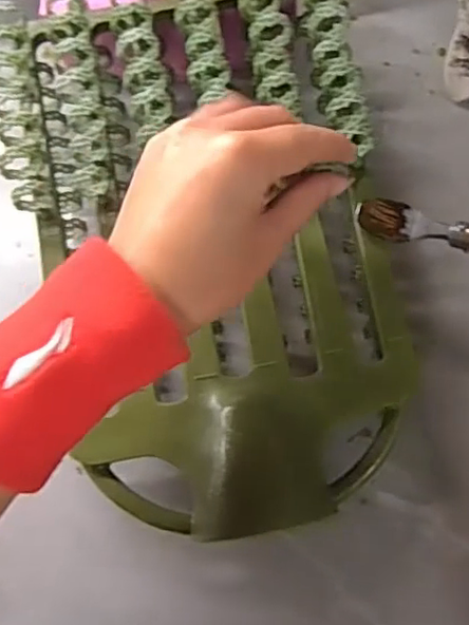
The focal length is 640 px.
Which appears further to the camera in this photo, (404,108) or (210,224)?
(404,108)

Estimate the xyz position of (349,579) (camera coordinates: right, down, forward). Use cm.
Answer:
(6.8, 15.7, 37.6)

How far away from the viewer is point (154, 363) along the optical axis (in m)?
0.27

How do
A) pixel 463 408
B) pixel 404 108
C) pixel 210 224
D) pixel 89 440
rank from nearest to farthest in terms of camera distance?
pixel 210 224, pixel 89 440, pixel 463 408, pixel 404 108

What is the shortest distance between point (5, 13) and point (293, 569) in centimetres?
37.1

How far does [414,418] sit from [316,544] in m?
0.10

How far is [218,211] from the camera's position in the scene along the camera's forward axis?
26.4 cm

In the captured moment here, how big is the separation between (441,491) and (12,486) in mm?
251

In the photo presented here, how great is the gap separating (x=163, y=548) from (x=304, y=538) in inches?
3.37

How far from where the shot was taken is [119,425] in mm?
355

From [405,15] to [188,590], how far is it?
0.45m

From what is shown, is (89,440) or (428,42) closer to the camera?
(89,440)

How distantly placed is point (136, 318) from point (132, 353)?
15mm

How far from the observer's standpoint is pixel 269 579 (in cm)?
37.9

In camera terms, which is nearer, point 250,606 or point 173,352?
point 173,352

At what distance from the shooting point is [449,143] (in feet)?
1.51

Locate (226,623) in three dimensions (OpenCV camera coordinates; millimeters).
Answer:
(-4, 180, 374)

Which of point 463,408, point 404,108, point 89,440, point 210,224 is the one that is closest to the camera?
point 210,224

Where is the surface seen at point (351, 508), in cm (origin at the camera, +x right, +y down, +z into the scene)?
(7.1, 11.9, 38.9)

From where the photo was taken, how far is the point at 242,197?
0.27m

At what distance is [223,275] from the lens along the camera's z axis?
276mm

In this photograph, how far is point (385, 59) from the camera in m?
0.49

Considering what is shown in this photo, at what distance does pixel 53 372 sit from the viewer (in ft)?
0.81
